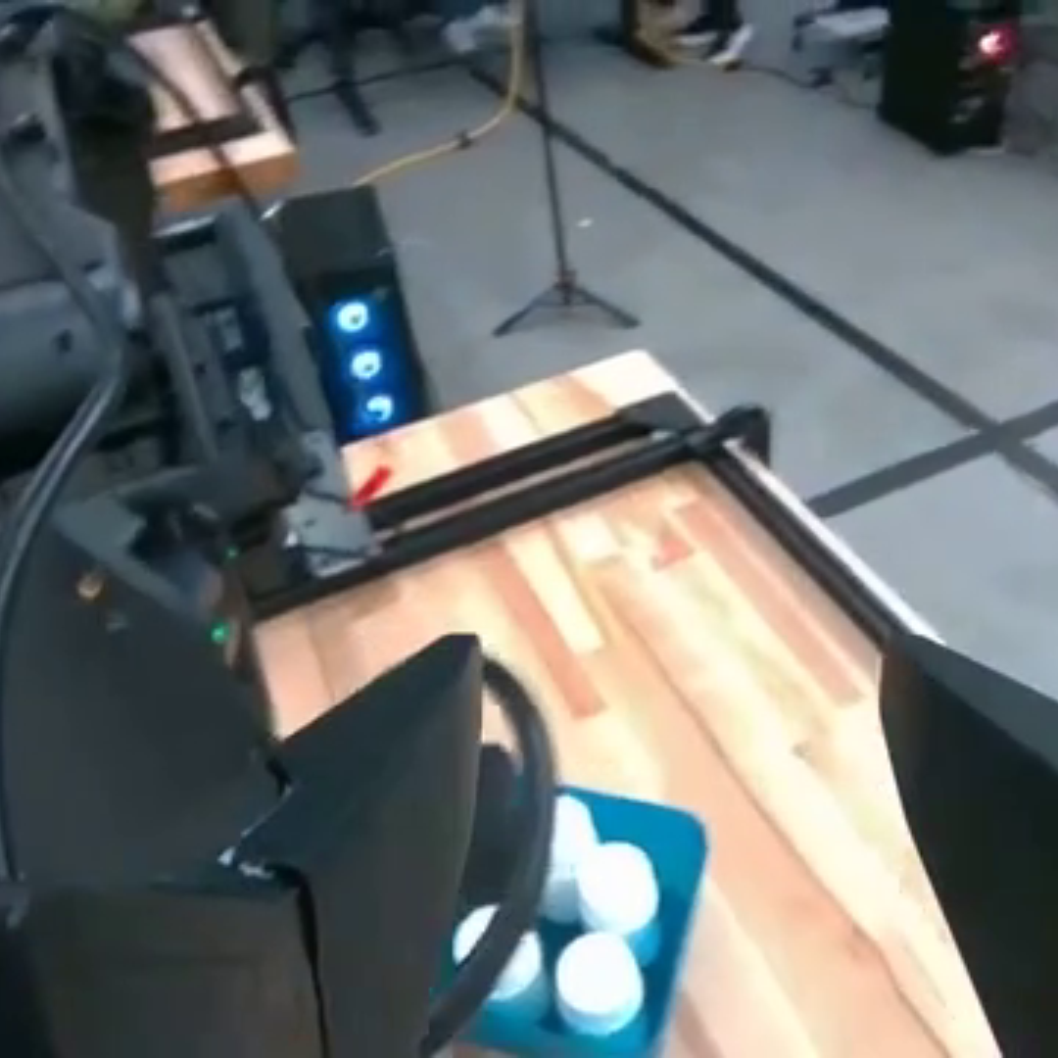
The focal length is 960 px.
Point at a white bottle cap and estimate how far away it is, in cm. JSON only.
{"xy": [601, 980], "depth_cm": 43.6}
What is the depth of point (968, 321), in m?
2.614
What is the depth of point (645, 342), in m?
2.684
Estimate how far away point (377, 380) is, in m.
2.174
